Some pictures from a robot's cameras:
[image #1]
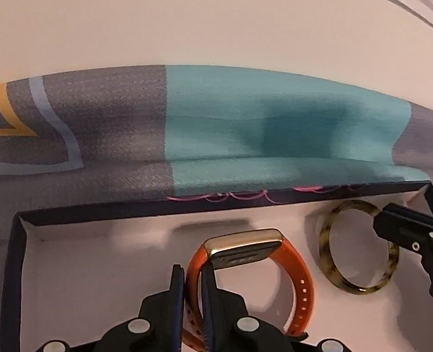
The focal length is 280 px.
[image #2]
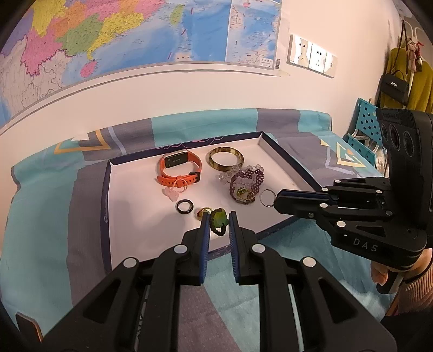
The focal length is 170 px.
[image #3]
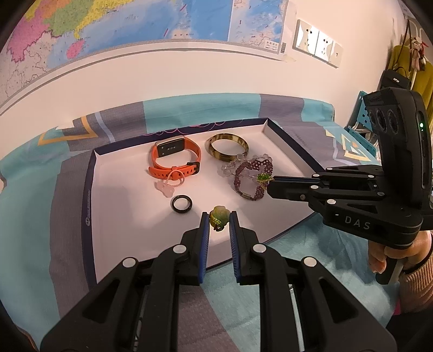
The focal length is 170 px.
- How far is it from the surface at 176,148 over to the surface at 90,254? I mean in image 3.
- The distance of the surface at 176,148 from the surface at 90,254 is about 174 mm.
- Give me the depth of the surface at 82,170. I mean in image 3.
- Looking through the camera, the surface at 82,170 is about 185 mm away.
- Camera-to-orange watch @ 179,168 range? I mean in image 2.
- Along the camera's viewing axis, the orange watch @ 179,168 is 267 mm out.
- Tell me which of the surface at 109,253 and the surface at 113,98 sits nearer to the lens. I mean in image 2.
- When the surface at 109,253 and the surface at 113,98 are compared by distance to the camera, the closer is the surface at 109,253.
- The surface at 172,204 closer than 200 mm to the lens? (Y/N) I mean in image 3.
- Y.
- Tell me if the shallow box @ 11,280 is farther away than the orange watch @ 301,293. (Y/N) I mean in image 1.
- N.
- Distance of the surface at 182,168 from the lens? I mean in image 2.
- The surface at 182,168 lies at roughly 268 mm from the camera.
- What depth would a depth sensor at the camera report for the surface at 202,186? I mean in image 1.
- Measured from the camera, the surface at 202,186 is 161 mm away.
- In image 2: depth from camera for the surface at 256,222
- The camera sees the surface at 256,222 at a depth of 206 mm.
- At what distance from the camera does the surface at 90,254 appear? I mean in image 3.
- From the lens, the surface at 90,254 is about 101 mm away.
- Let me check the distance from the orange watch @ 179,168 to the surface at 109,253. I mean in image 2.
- distance from the orange watch @ 179,168 to the surface at 109,253 is roughly 170 mm
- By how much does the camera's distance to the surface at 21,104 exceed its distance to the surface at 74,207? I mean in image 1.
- From the camera, the surface at 21,104 is more distant than the surface at 74,207 by 29 mm.
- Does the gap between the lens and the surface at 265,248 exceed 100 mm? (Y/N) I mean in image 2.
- N.
